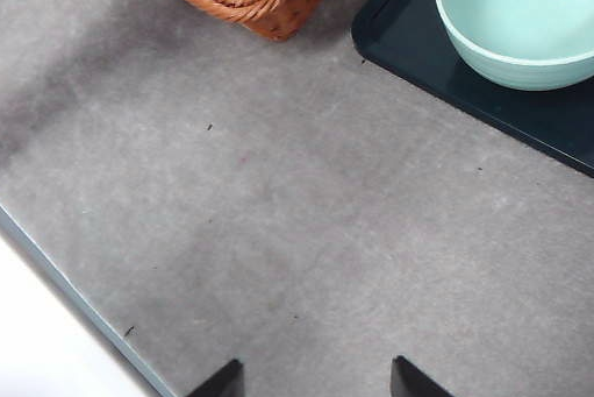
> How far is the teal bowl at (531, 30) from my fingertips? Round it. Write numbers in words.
thirty centimetres
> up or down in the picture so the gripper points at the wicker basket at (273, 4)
up
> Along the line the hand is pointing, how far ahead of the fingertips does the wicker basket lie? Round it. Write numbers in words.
twenty-six centimetres
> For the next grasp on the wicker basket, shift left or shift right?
left
